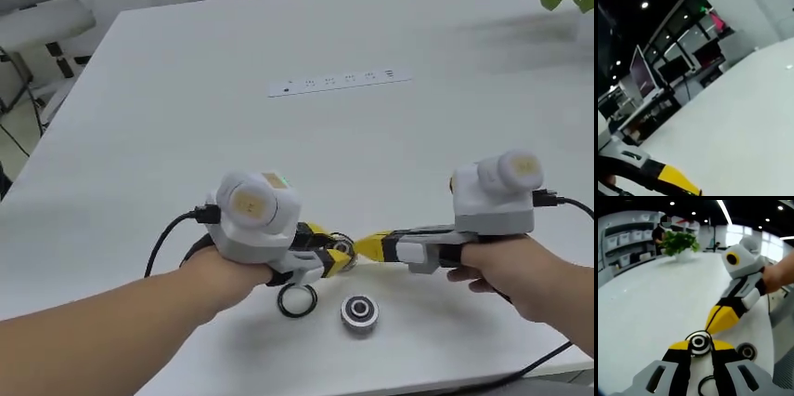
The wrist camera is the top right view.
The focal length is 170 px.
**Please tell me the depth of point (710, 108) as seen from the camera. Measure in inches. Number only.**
18

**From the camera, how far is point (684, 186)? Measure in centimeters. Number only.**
14

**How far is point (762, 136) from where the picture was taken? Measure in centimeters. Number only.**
21

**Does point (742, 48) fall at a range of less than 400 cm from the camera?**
yep

